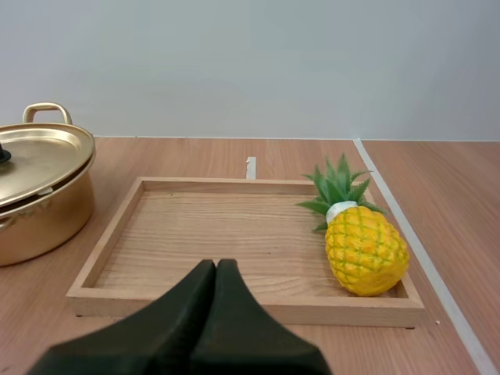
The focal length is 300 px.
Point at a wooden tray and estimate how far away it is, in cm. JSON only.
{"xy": [173, 223], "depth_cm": 30.7}
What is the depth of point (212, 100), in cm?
44.3
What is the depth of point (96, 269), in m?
0.25
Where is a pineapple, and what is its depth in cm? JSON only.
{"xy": [367, 251], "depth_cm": 20.8}
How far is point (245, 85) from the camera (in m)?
0.43
